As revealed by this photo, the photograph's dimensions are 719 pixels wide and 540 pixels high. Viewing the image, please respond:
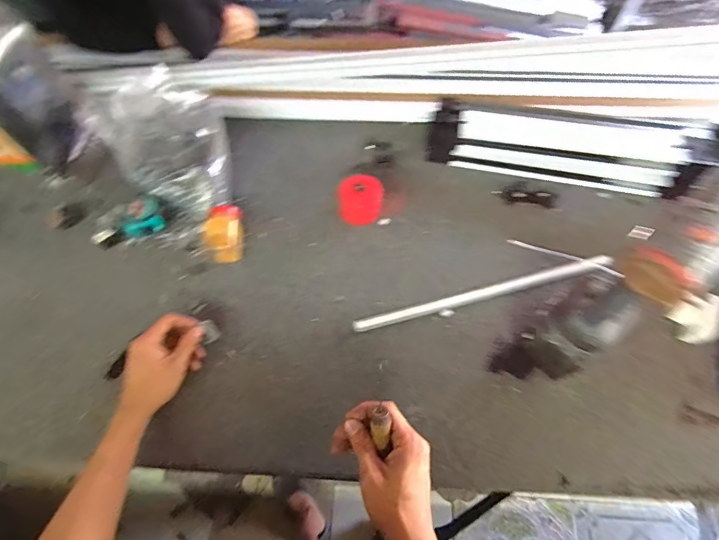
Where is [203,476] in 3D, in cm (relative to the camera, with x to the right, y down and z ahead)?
(-62.1, 82.0, 160.6)

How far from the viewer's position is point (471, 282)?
62.8cm

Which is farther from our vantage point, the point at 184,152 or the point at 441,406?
the point at 184,152

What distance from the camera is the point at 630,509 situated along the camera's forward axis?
1463mm

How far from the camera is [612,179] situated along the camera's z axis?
0.688m

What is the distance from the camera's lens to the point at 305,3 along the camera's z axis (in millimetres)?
1545

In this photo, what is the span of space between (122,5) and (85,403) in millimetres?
858

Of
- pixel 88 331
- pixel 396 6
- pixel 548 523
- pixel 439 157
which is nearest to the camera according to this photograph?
pixel 88 331

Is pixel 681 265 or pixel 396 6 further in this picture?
pixel 396 6

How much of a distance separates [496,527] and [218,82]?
5.423 feet

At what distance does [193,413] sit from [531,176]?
0.669 m

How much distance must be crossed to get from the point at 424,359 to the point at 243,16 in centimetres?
86.4

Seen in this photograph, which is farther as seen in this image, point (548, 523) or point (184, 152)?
point (548, 523)

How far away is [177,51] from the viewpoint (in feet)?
3.028

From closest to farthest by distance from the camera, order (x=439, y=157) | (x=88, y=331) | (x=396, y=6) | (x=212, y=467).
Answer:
(x=212, y=467) → (x=88, y=331) → (x=439, y=157) → (x=396, y=6)

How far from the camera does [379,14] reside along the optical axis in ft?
5.438

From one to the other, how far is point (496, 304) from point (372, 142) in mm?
385

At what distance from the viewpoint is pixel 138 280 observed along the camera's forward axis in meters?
0.664

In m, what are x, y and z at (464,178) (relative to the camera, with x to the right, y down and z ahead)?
(0.188, -0.165, 0.728)

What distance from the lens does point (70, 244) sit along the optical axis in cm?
71.2

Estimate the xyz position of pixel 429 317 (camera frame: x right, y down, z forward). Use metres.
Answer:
(0.104, 0.071, 0.605)

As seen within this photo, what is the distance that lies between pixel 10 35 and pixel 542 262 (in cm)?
86.7

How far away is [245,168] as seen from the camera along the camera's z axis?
0.778 metres
